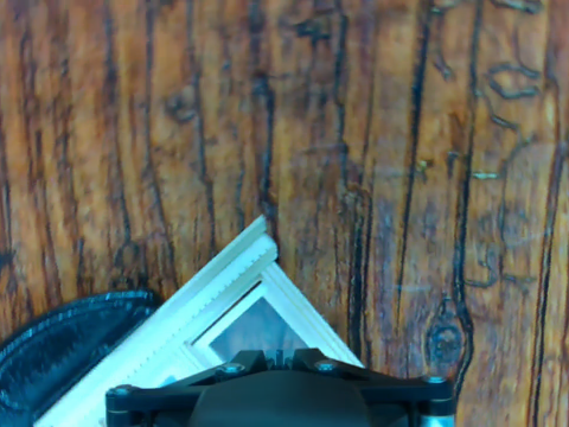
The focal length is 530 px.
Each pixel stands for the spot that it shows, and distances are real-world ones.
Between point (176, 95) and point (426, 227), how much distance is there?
149 millimetres

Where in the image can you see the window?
[219, 311]

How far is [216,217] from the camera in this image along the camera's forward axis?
0.29 m

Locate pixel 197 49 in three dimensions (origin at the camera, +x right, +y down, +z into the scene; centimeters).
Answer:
(-4.5, -8.5, 27.9)

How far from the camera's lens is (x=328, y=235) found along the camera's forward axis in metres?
0.29

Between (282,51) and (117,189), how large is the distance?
11.4cm

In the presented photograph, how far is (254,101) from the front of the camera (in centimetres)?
28.0

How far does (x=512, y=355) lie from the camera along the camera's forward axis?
28.6 centimetres

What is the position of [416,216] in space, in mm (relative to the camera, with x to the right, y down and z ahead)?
(70, 2, 282)

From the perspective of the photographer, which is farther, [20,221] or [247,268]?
[20,221]

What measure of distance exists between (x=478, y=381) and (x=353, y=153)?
5.50 inches

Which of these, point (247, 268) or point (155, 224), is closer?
point (247, 268)

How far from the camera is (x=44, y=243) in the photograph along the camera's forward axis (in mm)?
294

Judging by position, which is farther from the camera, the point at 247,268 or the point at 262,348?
the point at 262,348

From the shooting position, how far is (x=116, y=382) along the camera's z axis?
0.28 metres

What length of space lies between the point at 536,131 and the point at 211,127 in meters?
0.17

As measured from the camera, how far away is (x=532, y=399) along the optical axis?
11.37 inches

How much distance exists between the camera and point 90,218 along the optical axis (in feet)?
0.95
